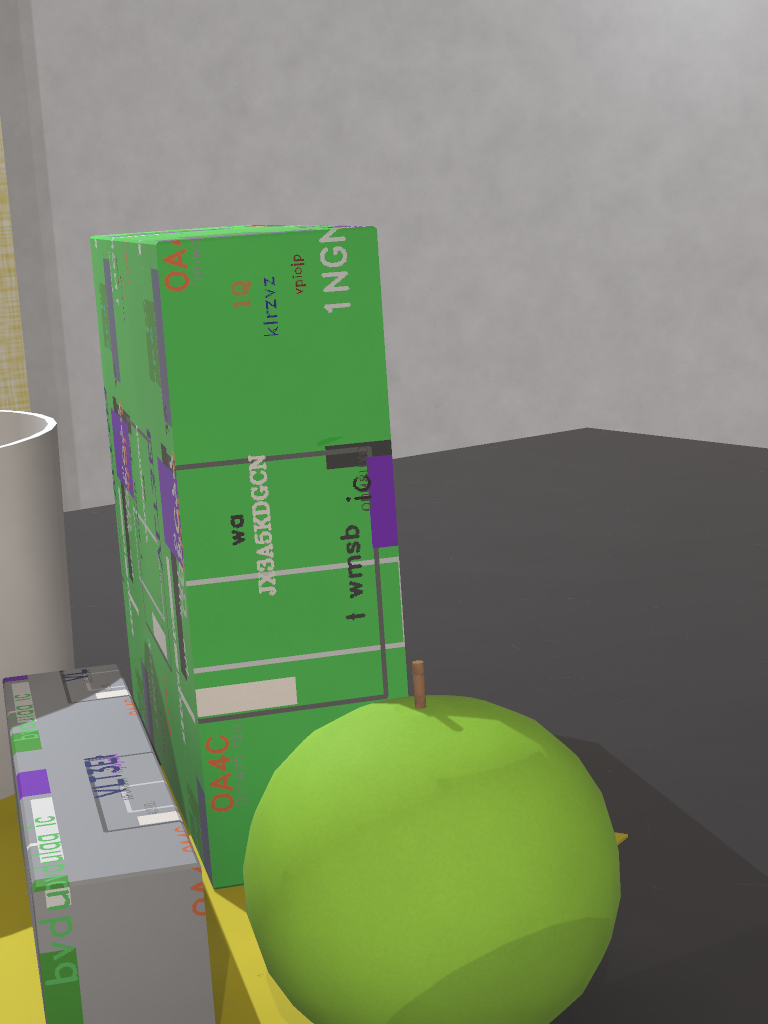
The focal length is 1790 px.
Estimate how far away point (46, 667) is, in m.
0.611
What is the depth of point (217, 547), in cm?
48.4
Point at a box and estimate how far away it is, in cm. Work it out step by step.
Pixel: (104, 857)
Edges: (24, 862), (189, 839)
Apparent size = √((189 - 24)² + (862 - 839)²) = 167 px
Real size ≈ 3.8 cm
Distance from the camera = focal length × real size / apparent size = 1790 × 3.8 / 167 = 40.7 cm
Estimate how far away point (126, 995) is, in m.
0.399
